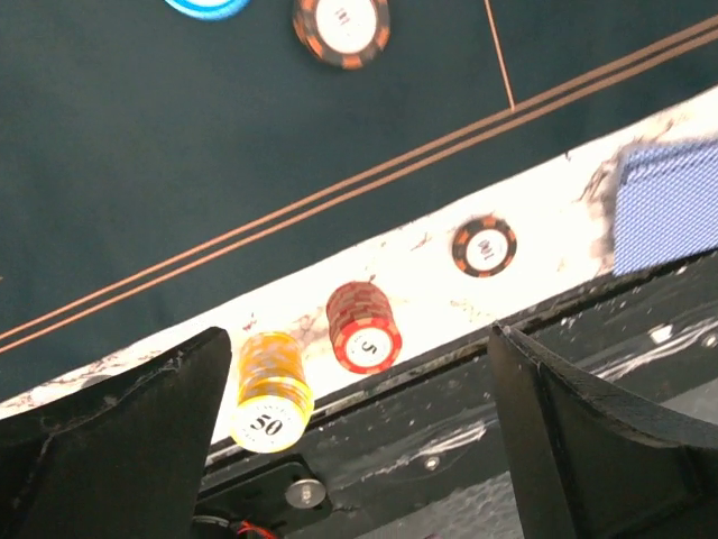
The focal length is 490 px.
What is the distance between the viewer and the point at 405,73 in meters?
0.26

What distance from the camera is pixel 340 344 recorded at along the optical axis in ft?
0.91

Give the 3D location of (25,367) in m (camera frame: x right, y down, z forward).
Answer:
(-0.200, 0.059, 0.300)

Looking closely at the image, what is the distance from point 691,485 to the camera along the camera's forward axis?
0.05m

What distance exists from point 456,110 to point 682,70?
0.454 feet

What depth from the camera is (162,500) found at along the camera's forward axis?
0.10m

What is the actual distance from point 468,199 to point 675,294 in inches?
7.50

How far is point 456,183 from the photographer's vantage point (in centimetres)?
28.5

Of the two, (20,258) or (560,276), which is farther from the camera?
(560,276)

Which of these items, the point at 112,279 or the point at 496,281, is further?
the point at 496,281

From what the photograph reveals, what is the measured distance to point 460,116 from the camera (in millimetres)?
268

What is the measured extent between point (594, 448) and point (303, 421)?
207mm

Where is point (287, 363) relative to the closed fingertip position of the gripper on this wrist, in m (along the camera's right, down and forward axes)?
(-0.042, 0.034, 0.137)

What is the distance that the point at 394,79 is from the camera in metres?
0.26

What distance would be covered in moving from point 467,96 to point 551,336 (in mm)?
187

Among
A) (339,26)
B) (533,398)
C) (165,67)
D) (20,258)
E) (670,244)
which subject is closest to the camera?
(533,398)

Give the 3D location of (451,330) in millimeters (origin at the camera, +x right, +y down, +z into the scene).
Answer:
(64, 42, 334)

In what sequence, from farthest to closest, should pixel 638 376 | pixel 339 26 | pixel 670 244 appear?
pixel 638 376
pixel 670 244
pixel 339 26

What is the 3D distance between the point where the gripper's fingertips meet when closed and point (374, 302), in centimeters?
14.0

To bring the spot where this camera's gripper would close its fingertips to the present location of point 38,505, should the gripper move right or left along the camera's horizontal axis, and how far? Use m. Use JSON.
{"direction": "left", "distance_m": 0.043}

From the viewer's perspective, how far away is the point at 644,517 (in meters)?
0.06

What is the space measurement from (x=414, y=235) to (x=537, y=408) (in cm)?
20.2

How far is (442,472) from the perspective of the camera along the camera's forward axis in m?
0.39

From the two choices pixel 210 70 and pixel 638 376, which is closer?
pixel 210 70

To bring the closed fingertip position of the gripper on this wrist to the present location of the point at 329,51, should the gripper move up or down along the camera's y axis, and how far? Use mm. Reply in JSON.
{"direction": "up", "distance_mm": 121}

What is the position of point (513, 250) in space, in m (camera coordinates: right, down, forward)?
(0.097, -0.012, 0.301)

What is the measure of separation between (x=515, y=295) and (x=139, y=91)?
0.832ft
